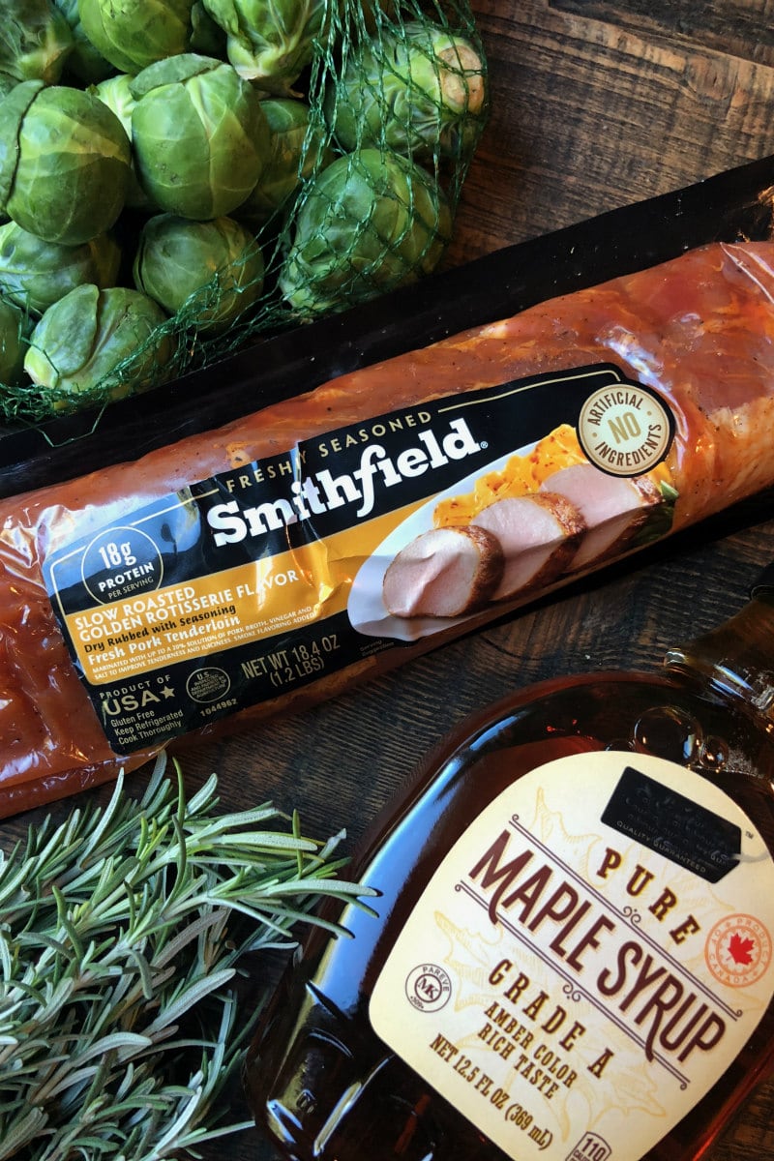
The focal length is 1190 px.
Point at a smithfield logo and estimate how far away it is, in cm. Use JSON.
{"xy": [343, 487], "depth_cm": 25.6}
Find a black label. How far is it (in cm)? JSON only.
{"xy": [673, 825], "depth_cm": 23.4}
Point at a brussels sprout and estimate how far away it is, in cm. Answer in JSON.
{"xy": [364, 231], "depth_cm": 26.8}
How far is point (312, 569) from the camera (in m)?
0.25
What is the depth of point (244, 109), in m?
0.26
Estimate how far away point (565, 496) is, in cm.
25.7
